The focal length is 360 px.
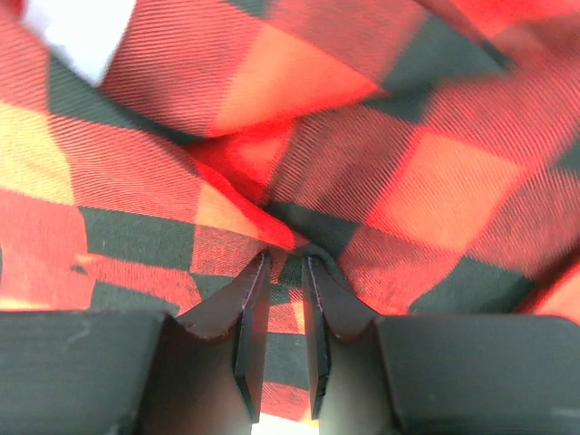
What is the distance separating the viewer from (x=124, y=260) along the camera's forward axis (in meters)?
0.146

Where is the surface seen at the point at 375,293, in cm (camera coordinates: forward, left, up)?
(14.0, -3.3, -3.0)

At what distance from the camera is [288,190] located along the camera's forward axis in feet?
0.433

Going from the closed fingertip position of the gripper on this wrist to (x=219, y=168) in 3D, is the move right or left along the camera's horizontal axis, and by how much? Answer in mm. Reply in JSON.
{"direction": "left", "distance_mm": 24}

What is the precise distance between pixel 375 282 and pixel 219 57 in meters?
0.097

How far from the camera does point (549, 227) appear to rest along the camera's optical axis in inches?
4.92

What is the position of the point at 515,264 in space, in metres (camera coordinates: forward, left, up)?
(0.133, -0.085, -0.018)

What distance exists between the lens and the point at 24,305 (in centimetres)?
14.9

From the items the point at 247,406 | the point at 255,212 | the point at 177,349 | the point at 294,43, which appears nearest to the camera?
the point at 177,349

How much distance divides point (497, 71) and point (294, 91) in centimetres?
6.4

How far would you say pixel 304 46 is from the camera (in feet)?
0.351

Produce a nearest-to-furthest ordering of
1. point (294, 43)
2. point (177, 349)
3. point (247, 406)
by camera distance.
point (177, 349), point (247, 406), point (294, 43)

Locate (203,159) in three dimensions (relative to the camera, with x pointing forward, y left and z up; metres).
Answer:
(0.131, 0.033, 0.021)

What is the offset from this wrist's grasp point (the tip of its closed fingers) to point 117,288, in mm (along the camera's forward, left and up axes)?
(0, 71, -12)

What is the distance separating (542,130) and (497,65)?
0.084 feet

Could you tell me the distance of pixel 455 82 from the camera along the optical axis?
112 millimetres

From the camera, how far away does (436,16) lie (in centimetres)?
10.2

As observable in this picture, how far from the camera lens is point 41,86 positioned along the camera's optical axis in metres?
0.114

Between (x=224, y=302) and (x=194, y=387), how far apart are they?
0.129 ft

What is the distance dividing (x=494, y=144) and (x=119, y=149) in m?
0.126

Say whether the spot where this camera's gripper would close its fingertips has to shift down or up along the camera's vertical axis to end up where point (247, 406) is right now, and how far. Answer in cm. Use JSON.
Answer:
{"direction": "down", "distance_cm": 2.9}

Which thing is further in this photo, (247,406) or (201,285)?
(201,285)

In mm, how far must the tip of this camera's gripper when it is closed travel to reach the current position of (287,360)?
46

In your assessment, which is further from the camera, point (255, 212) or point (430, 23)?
point (255, 212)

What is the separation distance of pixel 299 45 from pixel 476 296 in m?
0.114

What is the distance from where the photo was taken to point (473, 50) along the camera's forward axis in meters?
0.106
